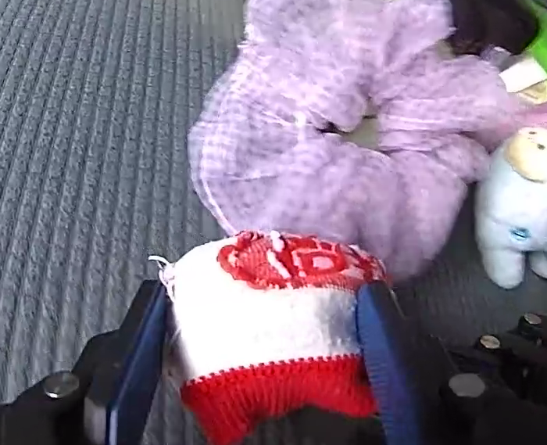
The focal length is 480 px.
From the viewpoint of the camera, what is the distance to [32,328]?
130 millimetres

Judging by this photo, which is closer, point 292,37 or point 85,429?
point 85,429

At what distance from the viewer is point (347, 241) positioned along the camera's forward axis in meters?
0.16

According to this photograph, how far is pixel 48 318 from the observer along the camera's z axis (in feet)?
0.44

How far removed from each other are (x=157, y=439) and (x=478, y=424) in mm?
99

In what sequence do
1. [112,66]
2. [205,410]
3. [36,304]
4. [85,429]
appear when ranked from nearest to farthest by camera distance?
[85,429] < [205,410] < [36,304] < [112,66]

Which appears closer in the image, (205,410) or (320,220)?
(205,410)

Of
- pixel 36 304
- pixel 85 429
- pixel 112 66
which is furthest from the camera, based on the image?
pixel 112 66

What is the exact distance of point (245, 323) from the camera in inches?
4.22

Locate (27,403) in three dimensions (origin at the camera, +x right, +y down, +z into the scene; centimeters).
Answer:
(-4.2, 3.2, 7.1)

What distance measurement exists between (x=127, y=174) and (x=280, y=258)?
0.08 metres

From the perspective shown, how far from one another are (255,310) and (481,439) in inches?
2.33

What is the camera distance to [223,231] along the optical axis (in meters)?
0.18

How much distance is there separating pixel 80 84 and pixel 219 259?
0.11 metres

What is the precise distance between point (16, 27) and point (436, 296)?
8.91 inches

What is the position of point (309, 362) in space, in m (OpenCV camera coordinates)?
(0.008, 0.032, 0.104)

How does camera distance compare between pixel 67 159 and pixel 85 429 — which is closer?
pixel 85 429

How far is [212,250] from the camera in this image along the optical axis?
118mm

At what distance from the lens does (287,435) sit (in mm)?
151

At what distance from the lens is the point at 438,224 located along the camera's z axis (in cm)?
17.6

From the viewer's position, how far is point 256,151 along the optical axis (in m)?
0.16

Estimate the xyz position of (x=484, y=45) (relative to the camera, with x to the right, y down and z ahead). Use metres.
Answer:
(0.122, -0.099, 0.241)

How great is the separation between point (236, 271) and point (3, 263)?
3.12 inches
